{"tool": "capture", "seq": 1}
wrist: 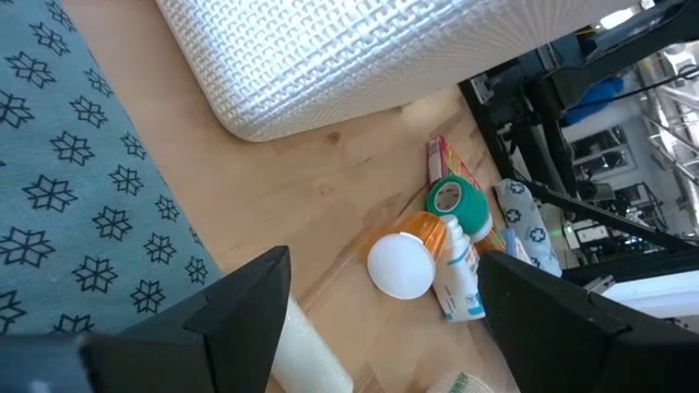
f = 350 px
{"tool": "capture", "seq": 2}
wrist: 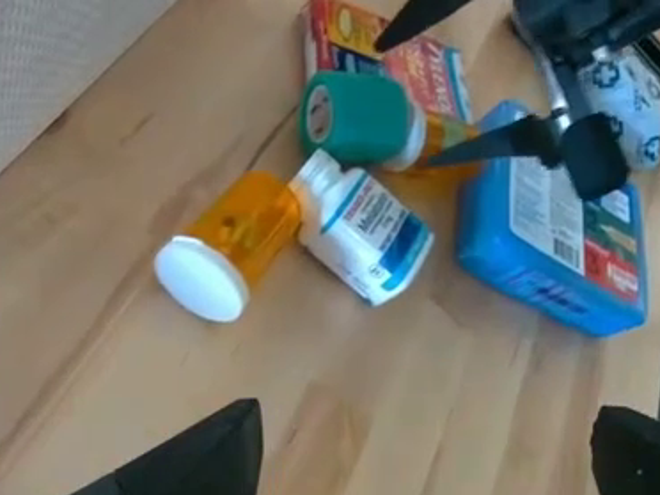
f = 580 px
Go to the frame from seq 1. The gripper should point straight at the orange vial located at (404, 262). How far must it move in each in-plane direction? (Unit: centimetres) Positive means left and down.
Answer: [-1.9, +4.6]
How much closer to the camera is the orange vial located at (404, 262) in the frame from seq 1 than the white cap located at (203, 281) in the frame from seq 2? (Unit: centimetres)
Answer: 6.4
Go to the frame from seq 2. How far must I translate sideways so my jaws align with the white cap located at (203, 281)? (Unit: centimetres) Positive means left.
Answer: +9.0
